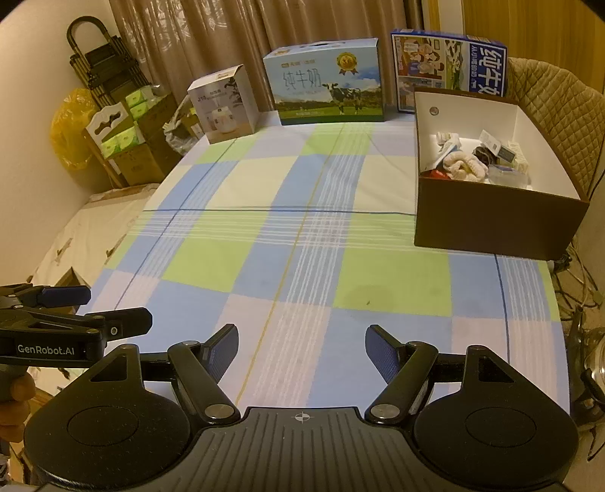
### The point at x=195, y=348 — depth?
91mm

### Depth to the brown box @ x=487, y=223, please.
299mm

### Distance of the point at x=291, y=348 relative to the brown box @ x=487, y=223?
288mm

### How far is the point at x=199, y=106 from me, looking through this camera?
626mm

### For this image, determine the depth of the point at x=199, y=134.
1163mm

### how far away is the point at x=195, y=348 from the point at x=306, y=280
291mm

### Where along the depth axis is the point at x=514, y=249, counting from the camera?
313mm

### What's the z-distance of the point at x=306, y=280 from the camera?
379mm

